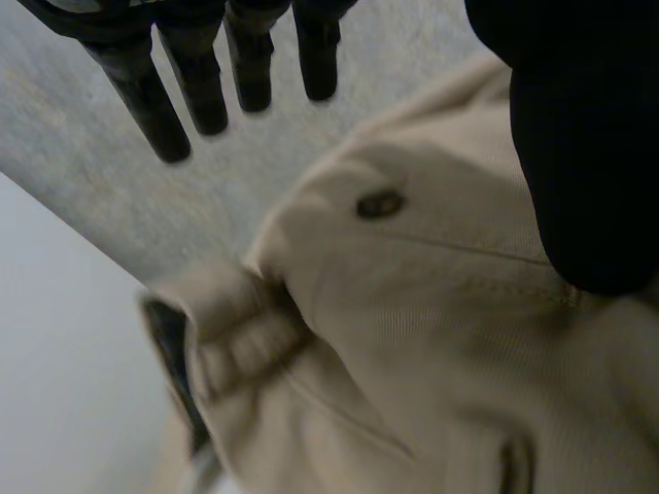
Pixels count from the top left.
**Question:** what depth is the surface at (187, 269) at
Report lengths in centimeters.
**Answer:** It's 46.2 centimeters away.

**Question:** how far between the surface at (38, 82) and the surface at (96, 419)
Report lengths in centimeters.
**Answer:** Best guess: 34.1 centimeters.

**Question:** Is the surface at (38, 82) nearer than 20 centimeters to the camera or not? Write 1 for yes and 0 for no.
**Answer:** 0

